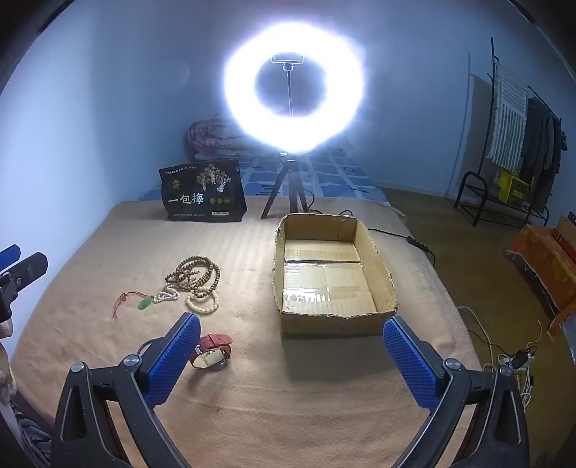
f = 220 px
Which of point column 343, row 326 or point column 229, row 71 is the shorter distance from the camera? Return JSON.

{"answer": "point column 343, row 326"}

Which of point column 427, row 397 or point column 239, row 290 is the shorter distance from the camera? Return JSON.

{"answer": "point column 427, row 397"}

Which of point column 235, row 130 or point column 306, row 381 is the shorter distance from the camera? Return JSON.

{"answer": "point column 306, row 381"}

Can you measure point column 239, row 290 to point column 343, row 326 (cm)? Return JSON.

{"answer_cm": 19.1}

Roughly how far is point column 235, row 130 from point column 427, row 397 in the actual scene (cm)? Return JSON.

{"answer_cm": 130.5}

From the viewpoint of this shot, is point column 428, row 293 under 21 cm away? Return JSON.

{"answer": false}

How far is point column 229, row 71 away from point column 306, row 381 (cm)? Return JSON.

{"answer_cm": 56.7}

